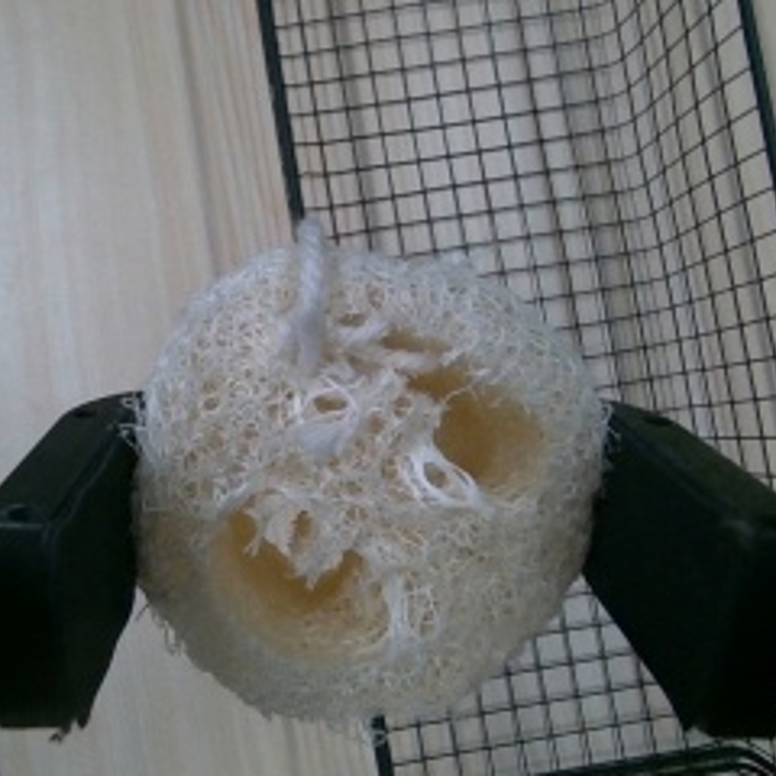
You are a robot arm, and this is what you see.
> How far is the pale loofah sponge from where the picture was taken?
The pale loofah sponge sits about 2.9 in away.
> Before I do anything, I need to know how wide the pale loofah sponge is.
It's about 2.0 in across.
